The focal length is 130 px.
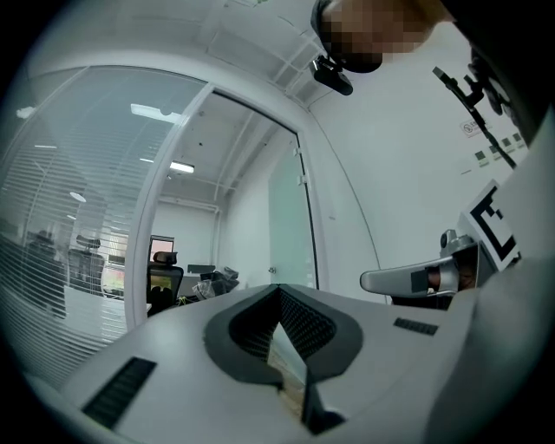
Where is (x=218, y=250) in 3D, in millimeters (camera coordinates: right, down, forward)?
(-2036, 957, 4163)

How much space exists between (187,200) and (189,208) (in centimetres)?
27.2

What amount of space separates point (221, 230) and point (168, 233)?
5.760 ft

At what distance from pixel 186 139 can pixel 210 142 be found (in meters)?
0.57

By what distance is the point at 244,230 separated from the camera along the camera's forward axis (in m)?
2.92

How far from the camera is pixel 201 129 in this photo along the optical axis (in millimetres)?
2198

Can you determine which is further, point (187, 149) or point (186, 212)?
point (186, 212)

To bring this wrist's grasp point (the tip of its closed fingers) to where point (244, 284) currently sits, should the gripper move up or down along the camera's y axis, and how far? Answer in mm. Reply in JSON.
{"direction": "down", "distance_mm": 1163}

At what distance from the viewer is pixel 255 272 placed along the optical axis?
2115 mm

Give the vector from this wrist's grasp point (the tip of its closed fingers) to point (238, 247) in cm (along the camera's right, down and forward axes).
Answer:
(-92.6, 54.5, 285.0)

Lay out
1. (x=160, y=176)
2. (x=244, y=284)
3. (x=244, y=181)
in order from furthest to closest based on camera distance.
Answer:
1. (x=244, y=181)
2. (x=244, y=284)
3. (x=160, y=176)

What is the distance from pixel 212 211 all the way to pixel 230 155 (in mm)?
2313

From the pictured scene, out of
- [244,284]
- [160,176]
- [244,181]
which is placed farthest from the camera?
[244,181]

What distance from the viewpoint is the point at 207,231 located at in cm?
415.9

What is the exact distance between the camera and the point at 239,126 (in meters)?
2.24

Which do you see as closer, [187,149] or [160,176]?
[160,176]

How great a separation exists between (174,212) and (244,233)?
9.378 feet

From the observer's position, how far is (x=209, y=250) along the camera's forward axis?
399.5cm

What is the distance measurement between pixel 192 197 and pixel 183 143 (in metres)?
2.05

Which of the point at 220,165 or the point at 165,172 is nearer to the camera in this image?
the point at 165,172

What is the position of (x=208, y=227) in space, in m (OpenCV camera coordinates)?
(-2.403, 0.195, 4.213)

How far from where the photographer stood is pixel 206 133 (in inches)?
90.32

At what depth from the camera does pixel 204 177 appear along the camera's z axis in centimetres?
347.0

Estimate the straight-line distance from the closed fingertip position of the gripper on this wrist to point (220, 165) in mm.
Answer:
3739

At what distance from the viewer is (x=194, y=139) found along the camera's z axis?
2.36m

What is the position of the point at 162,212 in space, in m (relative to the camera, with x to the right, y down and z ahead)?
(-3.728, -0.294, 3.425)
